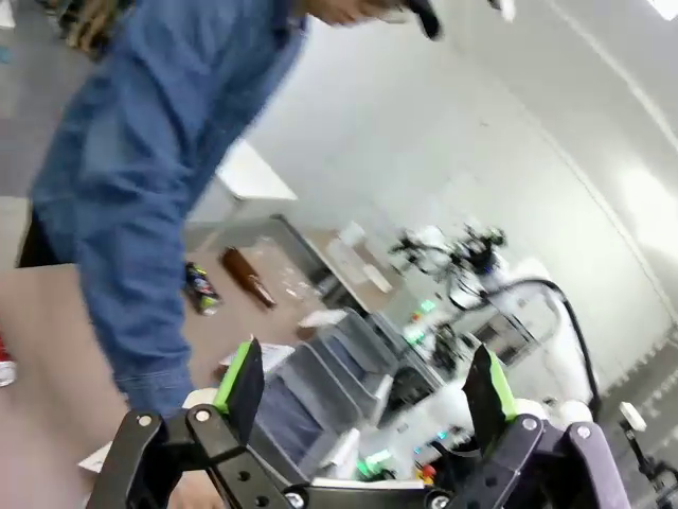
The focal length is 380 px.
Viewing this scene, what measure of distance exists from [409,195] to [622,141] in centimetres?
179.9

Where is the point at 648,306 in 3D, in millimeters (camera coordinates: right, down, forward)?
(2691, 406, 2550)

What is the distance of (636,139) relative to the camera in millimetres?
2154

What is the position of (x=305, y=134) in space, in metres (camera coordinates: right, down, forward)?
(-0.267, -1.009, 2.966)

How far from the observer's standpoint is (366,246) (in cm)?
268.4

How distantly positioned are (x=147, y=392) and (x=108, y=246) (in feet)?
0.530

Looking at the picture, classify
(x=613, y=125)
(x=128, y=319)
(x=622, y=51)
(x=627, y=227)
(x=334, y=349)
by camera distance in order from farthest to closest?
1. (x=627, y=227)
2. (x=613, y=125)
3. (x=622, y=51)
4. (x=334, y=349)
5. (x=128, y=319)

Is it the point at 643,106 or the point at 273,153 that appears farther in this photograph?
the point at 273,153

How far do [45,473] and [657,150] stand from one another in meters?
3.402

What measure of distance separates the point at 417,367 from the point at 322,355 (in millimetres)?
1255

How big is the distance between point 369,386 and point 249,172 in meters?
1.174

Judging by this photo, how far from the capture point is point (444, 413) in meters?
0.959

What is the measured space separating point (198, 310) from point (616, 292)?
3199 millimetres

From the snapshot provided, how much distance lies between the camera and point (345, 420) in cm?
80.9

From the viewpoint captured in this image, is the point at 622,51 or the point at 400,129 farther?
the point at 400,129

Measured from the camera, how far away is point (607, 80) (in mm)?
2115

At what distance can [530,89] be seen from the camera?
2.515 meters

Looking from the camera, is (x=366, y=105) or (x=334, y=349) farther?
(x=366, y=105)

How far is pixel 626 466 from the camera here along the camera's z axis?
1981mm

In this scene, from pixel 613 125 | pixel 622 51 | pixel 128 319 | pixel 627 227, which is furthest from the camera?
pixel 627 227

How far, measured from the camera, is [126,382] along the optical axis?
0.363 m

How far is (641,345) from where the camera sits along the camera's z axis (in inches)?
103.17

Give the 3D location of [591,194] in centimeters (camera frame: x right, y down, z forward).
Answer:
(200.5, -52.0, 256.7)
